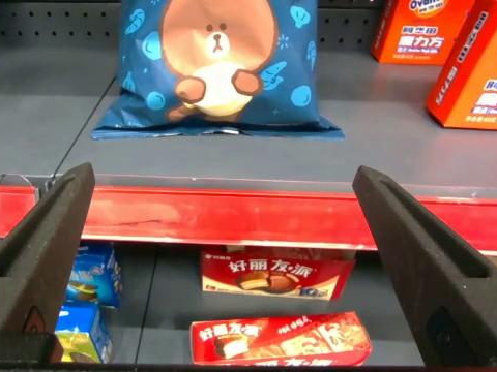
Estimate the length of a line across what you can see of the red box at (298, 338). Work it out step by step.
Physical size ≈ 25.0 cm
Opposite edges: (192, 338), (369, 338)
Size in pixels = 369 − 192 = 177 px
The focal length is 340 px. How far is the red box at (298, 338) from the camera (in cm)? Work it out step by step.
Depth = focal length × physical size ÷ size in pixels = 340 × 25.0 ÷ 177 = 48.0 cm
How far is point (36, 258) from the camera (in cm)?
7.9
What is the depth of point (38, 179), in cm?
25.4
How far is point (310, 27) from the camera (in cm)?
27.5
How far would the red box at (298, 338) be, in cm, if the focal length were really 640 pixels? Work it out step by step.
Depth = focal length × physical size ÷ size in pixels = 640 × 25.0 ÷ 177 = 90.4 cm
